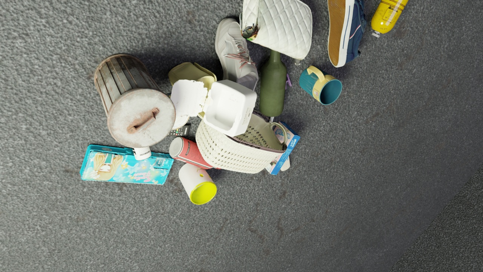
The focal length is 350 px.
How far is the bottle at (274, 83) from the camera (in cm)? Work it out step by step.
Edge pixels: (275, 51), (271, 117)
Physical size: about 18.4 cm
Apparent size = sqrt((275 - 271)^2 + (117 - 51)^2) = 66 px
Distance = focal length * physical size / apparent size = 350 * 18.4 / 66 = 97.6 cm
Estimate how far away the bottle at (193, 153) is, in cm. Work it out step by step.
Edge pixels: (169, 152), (213, 167)
Physical size: about 13.5 cm
Apparent size = sqrt((213 - 169)^2 + (167 - 152)^2) = 46 px
Distance = focal length * physical size / apparent size = 350 * 13.5 / 46 = 102.7 cm
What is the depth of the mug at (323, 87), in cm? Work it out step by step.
Edge pixels: (300, 74), (338, 97)
Physical size: about 13.1 cm
Apparent size = sqrt((338 - 300)^2 + (97 - 74)^2) = 44 px
Distance = focal length * physical size / apparent size = 350 * 13.1 / 44 = 104.2 cm
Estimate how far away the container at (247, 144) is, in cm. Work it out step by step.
Edge pixels: (196, 144), (283, 144)
Physical size: about 24.3 cm
Apparent size = 283 - 196 = 87 px
Distance = focal length * physical size / apparent size = 350 * 24.3 / 87 = 97.8 cm
